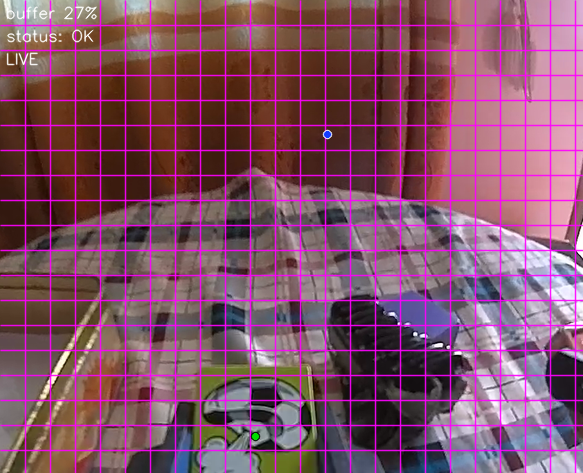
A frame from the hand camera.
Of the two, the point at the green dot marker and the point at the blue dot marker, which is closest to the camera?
point at the green dot marker
